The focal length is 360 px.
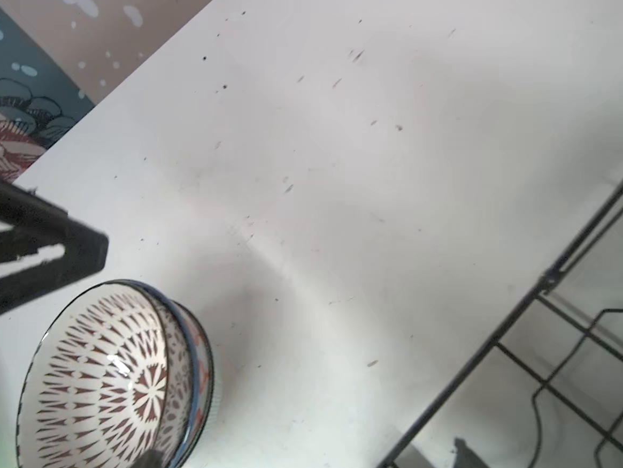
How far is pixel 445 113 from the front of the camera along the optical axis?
1.055 ft

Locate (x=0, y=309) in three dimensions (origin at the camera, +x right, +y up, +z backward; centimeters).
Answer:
(-10.3, -2.4, -11.7)

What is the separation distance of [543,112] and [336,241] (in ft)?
0.636

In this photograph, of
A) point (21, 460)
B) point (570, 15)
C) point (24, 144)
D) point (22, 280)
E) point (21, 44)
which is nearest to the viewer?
point (22, 280)

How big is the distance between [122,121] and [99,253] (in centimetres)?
33.7

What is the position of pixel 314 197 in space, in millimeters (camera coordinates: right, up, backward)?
(2, 28, -316)

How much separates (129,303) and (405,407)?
0.185 meters

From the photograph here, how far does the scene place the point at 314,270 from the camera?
11.23 inches

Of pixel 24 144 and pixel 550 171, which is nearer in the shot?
pixel 550 171

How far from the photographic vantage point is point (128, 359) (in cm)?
23.5

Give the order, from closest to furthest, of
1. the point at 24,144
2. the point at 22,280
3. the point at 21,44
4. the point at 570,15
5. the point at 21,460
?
the point at 22,280 < the point at 21,460 < the point at 570,15 < the point at 21,44 < the point at 24,144

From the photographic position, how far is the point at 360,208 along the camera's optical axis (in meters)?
0.300

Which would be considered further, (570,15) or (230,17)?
(230,17)

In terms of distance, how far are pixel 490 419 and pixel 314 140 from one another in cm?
25.1

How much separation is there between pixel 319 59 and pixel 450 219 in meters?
0.218

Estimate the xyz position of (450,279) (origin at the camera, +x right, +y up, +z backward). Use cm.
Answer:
(9.9, -3.1, -25.8)

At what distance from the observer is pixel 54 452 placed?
0.201 metres

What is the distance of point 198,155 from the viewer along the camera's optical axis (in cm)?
37.1

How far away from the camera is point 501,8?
360mm

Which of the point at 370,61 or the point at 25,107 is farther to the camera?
the point at 25,107

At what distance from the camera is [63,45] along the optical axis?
455 mm

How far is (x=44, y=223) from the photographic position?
12.4cm

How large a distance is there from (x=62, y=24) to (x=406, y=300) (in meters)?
0.496
